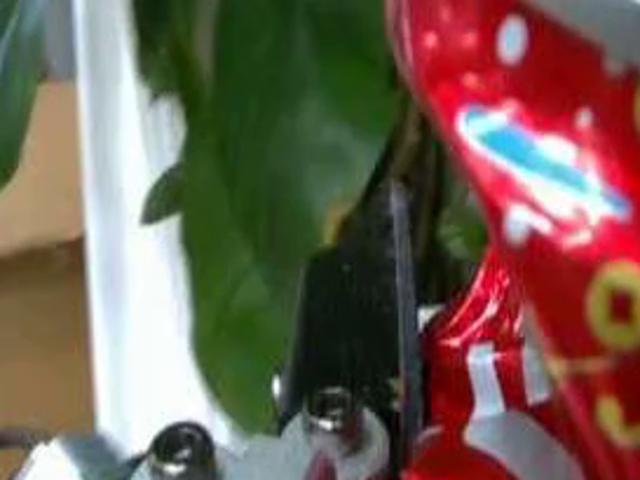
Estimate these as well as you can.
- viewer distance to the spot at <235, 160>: 20.3 inches
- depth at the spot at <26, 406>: 44.2 inches
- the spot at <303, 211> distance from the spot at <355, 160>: 1.7 inches
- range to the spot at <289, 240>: 17.7 inches
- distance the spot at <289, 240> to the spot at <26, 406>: 31.6 inches
